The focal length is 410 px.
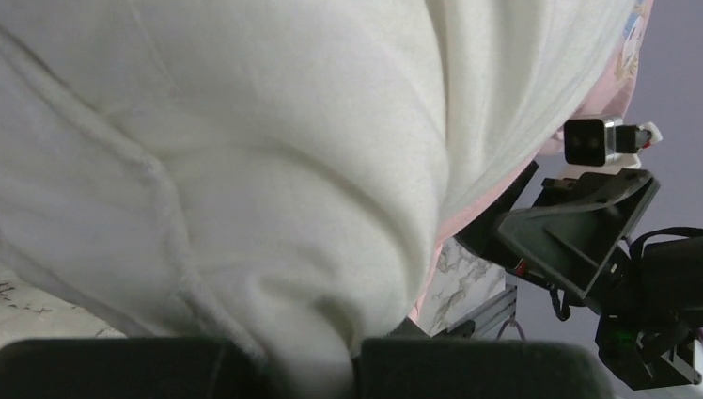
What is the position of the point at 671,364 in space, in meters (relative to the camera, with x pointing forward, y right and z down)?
(0.333, 0.275, 0.142)

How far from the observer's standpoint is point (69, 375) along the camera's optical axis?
0.032m

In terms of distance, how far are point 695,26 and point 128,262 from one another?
0.858m

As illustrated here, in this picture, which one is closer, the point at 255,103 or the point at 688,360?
the point at 255,103

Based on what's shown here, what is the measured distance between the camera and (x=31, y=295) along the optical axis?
216 mm

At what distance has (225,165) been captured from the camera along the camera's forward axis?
7.6 cm

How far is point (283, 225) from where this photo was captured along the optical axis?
0.240 ft

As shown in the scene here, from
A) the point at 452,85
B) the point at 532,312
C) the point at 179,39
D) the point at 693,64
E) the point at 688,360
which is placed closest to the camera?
the point at 179,39

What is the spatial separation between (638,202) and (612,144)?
80 millimetres

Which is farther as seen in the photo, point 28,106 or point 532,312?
point 532,312

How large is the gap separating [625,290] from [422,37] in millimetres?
345

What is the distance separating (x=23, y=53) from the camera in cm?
7.3

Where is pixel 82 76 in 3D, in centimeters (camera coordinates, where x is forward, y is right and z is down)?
(7.4, -4.8, -2.2)

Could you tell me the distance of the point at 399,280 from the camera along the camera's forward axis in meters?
0.081

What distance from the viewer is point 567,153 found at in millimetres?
361

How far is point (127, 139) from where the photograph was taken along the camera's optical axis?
0.074m

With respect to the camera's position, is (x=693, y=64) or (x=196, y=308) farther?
(x=693, y=64)

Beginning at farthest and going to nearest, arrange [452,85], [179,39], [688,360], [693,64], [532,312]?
[532,312] → [693,64] → [688,360] → [452,85] → [179,39]

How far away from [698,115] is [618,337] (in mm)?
502

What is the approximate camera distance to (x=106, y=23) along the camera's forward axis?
0.070 metres

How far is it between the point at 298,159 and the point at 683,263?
35.4 centimetres

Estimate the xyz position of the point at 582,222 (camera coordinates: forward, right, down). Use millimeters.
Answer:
(271, 158, 16)

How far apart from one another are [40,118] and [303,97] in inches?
1.88
